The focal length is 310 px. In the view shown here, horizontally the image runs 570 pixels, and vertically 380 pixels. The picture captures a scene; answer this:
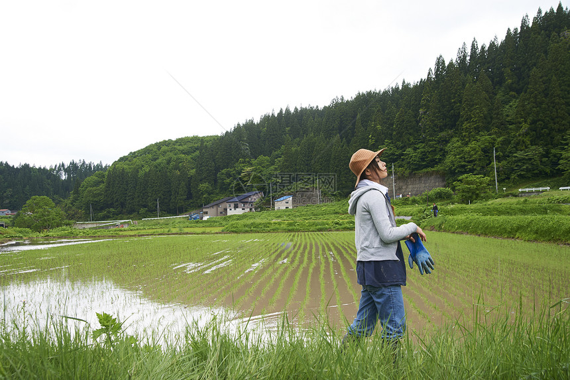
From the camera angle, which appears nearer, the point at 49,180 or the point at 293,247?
the point at 293,247

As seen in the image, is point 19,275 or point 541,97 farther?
point 541,97

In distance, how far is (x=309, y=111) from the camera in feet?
232

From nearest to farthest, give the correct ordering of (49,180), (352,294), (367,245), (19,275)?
(367,245), (352,294), (19,275), (49,180)

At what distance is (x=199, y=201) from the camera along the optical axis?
61.5 metres

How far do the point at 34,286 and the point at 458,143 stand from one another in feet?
132

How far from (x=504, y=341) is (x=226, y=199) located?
53.3 m

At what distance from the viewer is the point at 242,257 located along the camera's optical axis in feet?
33.2

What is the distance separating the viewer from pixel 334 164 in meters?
40.6

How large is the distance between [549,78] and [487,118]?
254 inches

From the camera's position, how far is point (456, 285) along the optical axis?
5547mm

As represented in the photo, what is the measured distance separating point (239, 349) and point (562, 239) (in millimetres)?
11604

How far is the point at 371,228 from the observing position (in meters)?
2.11

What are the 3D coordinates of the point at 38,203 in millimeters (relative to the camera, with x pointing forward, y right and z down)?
(37312, -29588, 1589)

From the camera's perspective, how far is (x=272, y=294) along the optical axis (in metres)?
5.40

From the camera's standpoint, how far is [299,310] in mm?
4293

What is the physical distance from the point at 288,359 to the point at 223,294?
14.1 feet

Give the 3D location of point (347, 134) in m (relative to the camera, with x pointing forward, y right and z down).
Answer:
(46.69, 9.39, -8.25)

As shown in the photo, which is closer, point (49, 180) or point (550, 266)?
point (550, 266)

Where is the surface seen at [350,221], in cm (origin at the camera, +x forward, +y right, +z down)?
(2439, 511, 244)

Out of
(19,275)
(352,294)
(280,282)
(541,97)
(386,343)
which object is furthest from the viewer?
(541,97)

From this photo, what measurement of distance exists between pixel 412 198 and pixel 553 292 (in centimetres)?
2785

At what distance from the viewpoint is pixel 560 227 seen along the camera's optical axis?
9516mm
